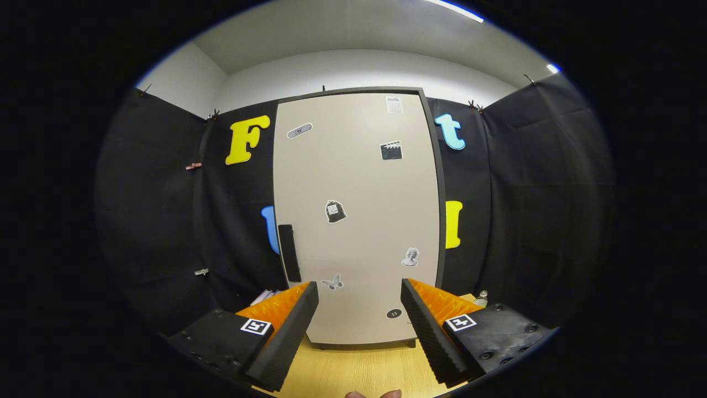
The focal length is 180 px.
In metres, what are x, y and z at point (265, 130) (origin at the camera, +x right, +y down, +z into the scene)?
(-0.526, -0.490, 0.846)

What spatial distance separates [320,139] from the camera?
1.273 feet

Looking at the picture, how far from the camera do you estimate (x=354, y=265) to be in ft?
1.280

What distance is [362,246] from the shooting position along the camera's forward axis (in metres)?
0.390

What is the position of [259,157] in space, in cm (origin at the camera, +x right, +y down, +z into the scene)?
(-53.7, -30.6, 85.2)

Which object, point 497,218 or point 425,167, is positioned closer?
point 425,167

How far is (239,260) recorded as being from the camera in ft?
2.768

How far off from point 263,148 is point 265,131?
126 millimetres

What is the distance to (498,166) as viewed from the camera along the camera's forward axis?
91.4 centimetres

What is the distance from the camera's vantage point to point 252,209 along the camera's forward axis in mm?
860

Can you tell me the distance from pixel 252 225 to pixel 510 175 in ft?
5.098

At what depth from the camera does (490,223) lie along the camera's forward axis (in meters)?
0.991

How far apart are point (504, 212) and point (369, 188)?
3.504 ft

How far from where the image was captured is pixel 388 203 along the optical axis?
1.275ft

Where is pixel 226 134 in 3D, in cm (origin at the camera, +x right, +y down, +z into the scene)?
(-81.8, -51.1, 82.1)

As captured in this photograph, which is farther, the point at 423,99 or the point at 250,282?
the point at 250,282

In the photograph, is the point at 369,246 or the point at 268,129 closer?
the point at 369,246

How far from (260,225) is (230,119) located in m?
0.820

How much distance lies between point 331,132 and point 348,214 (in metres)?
0.222

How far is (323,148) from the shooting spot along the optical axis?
388 millimetres

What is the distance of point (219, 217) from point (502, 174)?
1.771 meters
